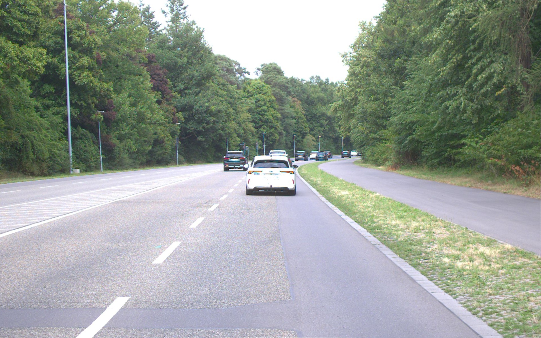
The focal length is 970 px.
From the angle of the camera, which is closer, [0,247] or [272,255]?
[272,255]

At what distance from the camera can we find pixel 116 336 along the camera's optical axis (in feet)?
26.7

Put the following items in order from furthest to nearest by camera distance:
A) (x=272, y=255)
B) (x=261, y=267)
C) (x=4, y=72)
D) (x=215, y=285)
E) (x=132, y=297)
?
1. (x=4, y=72)
2. (x=272, y=255)
3. (x=261, y=267)
4. (x=215, y=285)
5. (x=132, y=297)

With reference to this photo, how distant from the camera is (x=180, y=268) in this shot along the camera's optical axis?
12.7m

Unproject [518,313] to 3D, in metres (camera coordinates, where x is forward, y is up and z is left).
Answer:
(9.20, -1.40, -2.38)

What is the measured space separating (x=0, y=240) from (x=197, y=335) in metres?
9.23

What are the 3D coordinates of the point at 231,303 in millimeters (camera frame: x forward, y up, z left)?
(9749, -1385, 375)

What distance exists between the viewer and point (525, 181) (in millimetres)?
33901

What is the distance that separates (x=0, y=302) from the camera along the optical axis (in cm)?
984

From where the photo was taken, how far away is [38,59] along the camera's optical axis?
185ft

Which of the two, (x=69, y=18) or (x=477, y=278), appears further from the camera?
(x=69, y=18)

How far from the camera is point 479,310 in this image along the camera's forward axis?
9.43 metres

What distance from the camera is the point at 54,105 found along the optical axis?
79982mm

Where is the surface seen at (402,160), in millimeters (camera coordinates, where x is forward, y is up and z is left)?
(65119, 308, -9049)

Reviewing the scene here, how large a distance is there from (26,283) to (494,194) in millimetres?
22310

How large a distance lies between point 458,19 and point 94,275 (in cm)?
2806

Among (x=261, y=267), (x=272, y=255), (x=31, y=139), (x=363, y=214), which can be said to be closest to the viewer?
(x=261, y=267)

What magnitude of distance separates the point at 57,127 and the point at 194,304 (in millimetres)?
67714

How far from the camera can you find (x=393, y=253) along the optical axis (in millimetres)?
14882

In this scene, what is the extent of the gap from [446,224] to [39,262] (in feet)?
29.8

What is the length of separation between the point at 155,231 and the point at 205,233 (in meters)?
1.14

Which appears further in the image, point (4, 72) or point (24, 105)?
point (24, 105)

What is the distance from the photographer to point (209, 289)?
10.8m
